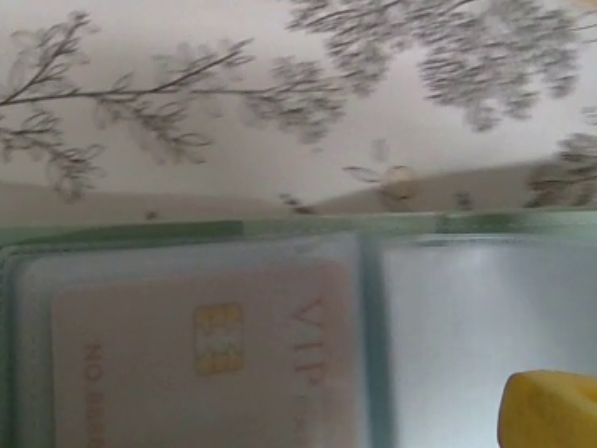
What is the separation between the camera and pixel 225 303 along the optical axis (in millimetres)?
108

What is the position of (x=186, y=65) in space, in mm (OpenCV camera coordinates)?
(-22, -31, 120)

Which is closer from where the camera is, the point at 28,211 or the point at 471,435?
the point at 28,211

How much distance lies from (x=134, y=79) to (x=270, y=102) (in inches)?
1.11

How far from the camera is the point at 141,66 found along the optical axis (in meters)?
0.12

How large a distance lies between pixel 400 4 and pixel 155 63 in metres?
0.06

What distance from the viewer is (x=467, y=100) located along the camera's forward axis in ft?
0.49

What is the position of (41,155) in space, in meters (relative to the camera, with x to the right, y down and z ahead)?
(-0.046, -0.012, 0.108)

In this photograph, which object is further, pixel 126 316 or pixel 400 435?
pixel 400 435

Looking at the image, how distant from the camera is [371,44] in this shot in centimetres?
13.9

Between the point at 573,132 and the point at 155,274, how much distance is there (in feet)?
0.37

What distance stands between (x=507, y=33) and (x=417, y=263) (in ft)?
0.21

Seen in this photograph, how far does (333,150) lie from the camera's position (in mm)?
134

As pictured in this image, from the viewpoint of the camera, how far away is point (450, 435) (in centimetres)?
13.7

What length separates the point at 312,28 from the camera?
133mm

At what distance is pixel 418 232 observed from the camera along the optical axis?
0.445ft

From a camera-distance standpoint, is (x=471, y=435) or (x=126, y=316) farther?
(x=471, y=435)

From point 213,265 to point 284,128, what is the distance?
36 mm

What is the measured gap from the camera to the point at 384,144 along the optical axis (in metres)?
0.14

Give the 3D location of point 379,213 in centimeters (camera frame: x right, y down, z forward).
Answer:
(1.7, -0.3, 13.8)

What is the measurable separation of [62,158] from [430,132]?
0.08 m
